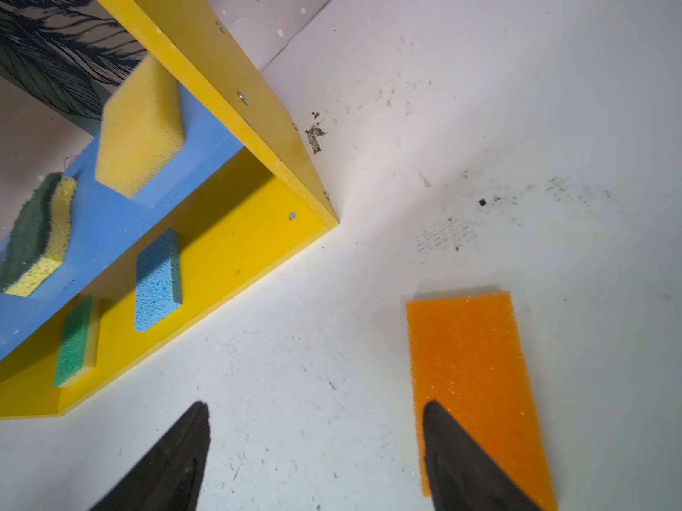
Operator: The orange sponge at (466, 354) left of the gripper? Reply YES or NO.
Robot: NO
Operator: Compute the distance along the gripper's forward axis from the finger tips to the orange sponge at (466, 354). Report lengths in centimeters. Tell me briefly.
Robot: 7.9 centimetres more.
